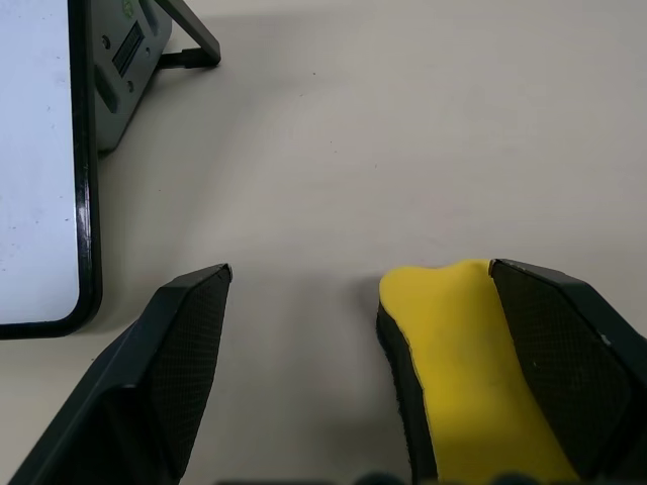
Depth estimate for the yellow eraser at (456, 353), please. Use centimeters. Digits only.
9.5

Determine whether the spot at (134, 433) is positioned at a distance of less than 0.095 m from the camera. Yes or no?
yes

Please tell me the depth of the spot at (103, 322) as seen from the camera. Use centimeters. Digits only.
12.5

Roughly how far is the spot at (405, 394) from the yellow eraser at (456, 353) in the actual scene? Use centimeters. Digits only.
1.6

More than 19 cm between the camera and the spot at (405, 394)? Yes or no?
no

